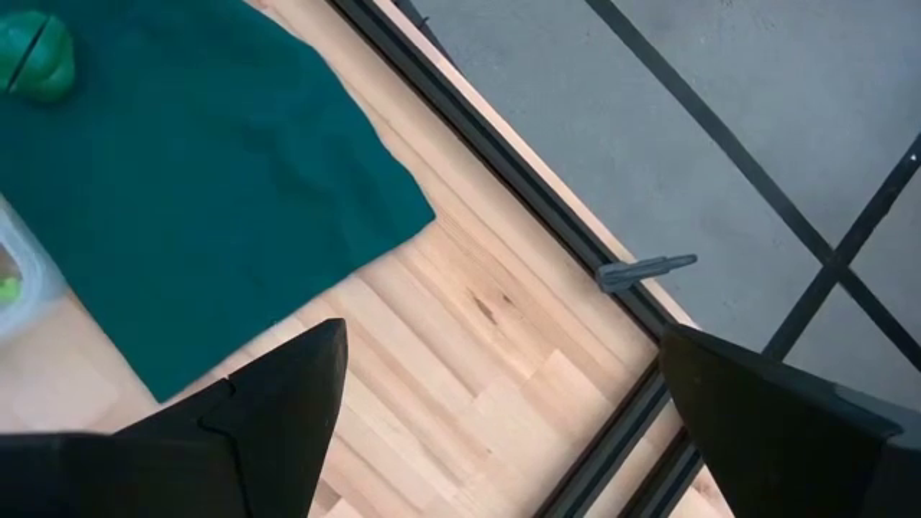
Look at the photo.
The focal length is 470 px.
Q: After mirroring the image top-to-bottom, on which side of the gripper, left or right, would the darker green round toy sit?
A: Left
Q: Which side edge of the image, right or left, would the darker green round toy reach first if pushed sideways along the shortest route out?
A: Left
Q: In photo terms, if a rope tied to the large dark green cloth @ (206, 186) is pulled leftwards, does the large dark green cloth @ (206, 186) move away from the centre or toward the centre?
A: Away from the centre
